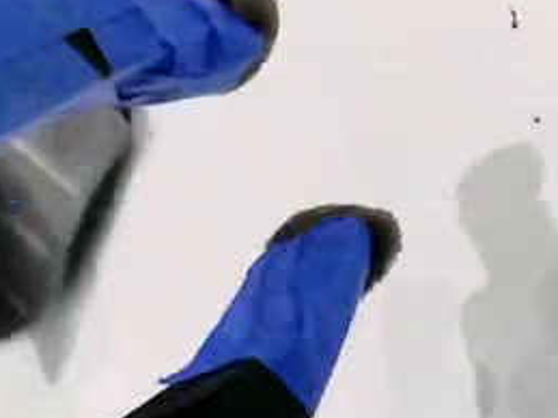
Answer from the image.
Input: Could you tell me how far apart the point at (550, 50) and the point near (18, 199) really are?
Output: 9 inches
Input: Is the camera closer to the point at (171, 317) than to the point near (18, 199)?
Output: yes
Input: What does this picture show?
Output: Two gripper fingers wrapped in blue tape are seen over a plain white surface, with a blurry grey and black object at the left and a soft shadow at the right.
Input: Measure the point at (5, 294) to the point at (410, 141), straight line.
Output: 9 inches
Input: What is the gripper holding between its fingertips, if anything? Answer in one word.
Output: Nothing
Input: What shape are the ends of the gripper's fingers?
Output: The ends of the fingers are rounded.
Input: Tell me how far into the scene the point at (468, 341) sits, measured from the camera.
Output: 6 inches
